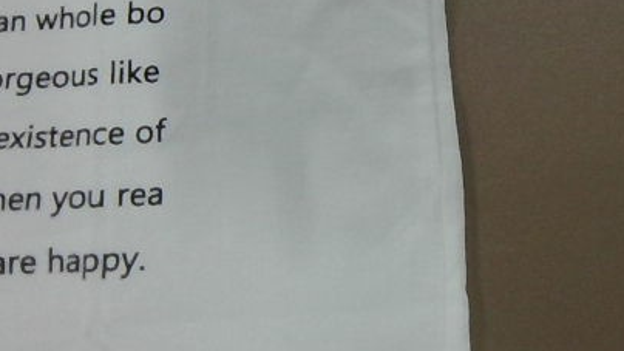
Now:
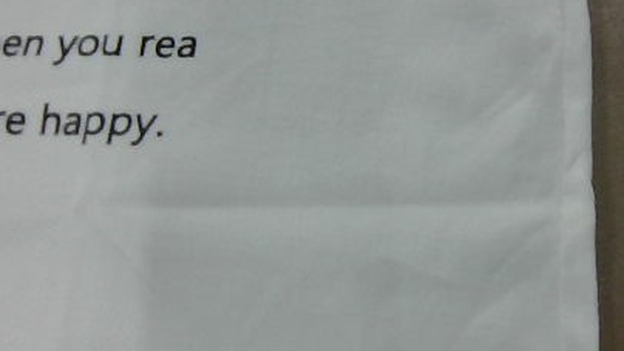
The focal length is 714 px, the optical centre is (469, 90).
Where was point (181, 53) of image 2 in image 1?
[151, 201]
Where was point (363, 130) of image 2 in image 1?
[297, 256]
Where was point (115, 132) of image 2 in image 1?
[107, 268]
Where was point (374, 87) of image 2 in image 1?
[302, 221]
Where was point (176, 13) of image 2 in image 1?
[144, 168]
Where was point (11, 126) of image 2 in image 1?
[25, 267]
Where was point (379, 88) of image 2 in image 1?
[306, 222]
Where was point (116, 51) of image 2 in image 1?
[100, 203]
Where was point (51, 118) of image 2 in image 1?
[56, 259]
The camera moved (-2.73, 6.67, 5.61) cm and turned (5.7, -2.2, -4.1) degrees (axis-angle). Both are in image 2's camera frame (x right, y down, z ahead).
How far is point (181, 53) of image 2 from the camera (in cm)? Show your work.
Same point in image 1: (151, 201)
Lens distortion: small
With the camera's turn undone = (151, 201) rotated by (-5.7, 2.2, 4.1) degrees = (168, 250)
Parallax in y = 250 - 53 = 197 px
Pixels from centre = 250 - 90 = 160 px
Depth = (focal length × move down - pixels from centre × move ahead) / parallax = (714 × 6.67 - 160 × 5.61) / 197 = (4762.38 - 897.6) / 197 = 3864.78 / 197 = 19.6 cm
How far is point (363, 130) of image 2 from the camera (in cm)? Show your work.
Same point in image 1: (297, 256)
Lens distortion: small
With the camera's turn undone = (297, 256) rotated by (-5.7, 2.2, 4.1) degrees = (307, 319)
Parallax in y = 319 - 130 = 189 px
Pixels from centre = 319 - 90 = 229 px
Depth = (focal length × move down - pixels from centre × move ahead) / parallax = (714 × 6.67 - 229 × 5.61) / 189 = (4762.38 - 1284.69) / 189 = 3477.69 / 189 = 18.4 cm
